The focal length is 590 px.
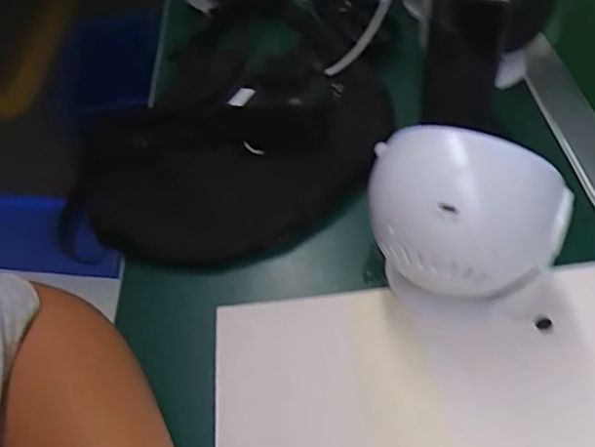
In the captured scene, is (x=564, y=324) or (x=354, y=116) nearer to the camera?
(x=564, y=324)

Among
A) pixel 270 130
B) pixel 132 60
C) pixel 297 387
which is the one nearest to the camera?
pixel 297 387

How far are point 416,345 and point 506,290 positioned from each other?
7.8 cm

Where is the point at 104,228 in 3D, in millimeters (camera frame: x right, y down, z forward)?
(-150, 4, 457)

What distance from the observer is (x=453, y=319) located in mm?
386

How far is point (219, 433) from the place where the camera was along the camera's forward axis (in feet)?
1.321

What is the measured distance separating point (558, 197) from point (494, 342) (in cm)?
11.5

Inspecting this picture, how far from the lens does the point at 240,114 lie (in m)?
0.480

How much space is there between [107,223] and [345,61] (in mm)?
236

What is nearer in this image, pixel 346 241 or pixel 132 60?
pixel 346 241

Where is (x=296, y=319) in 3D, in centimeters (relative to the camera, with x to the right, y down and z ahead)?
(-0.1, 6.5, 39.9)

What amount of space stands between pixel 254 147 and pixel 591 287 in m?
0.274

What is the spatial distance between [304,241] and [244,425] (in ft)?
0.451

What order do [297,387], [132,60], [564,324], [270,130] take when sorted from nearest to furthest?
[564,324]
[297,387]
[270,130]
[132,60]

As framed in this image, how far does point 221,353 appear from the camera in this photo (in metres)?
0.403

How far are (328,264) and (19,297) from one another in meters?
0.200

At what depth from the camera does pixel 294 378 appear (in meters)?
0.403

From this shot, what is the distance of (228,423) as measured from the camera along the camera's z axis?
40.3 cm

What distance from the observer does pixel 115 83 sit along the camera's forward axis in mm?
970

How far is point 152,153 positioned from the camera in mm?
486

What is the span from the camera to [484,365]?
15.16 inches

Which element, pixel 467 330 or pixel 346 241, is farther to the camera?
pixel 346 241

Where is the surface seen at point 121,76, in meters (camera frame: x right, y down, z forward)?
(-0.284, -0.237, 0.948)
